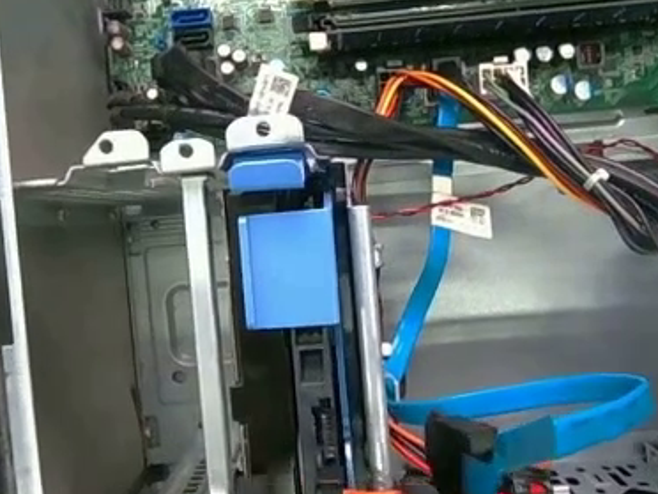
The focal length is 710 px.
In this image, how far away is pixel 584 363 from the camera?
318 mm

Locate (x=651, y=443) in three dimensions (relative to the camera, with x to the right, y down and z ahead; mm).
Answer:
(142, 87, 317)

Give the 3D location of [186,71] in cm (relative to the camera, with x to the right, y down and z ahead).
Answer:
(-5.0, -6.1, 24.2)

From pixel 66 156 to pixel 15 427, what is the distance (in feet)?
0.335

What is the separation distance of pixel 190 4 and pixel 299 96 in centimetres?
9.9

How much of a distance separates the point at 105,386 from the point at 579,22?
233mm

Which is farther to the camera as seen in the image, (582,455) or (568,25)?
(582,455)

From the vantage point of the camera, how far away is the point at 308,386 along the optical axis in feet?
0.543

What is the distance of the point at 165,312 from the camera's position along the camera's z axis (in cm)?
31.4

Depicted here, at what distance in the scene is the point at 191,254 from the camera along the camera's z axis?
0.162 meters

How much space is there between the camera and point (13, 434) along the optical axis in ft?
0.495

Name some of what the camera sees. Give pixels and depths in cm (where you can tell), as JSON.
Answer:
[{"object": "drive cage", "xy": [193, 339]}, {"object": "disk", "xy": [292, 339], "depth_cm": 16.4}]

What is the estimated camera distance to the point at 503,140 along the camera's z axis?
24.6cm

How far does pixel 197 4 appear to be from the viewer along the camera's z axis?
0.970 ft

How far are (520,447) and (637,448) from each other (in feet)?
0.712

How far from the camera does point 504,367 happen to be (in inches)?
12.58

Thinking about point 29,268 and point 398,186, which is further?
point 398,186

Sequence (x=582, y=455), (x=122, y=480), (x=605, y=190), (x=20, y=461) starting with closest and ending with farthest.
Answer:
(x=20, y=461) → (x=605, y=190) → (x=122, y=480) → (x=582, y=455)
